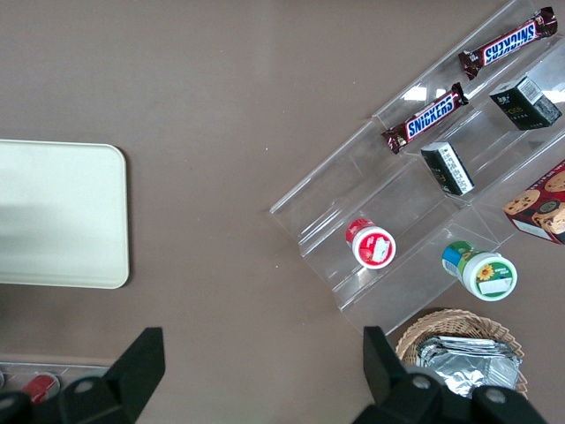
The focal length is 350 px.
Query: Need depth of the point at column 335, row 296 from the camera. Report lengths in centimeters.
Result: 60.9 centimeters
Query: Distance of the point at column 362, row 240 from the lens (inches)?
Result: 16.2 inches
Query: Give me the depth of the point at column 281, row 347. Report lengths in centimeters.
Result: 65.5 centimeters
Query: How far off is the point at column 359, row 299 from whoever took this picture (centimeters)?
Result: 53.4 centimeters
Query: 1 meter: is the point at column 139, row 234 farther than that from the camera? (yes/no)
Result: no
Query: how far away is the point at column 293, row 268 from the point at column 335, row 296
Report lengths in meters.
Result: 0.087 meters
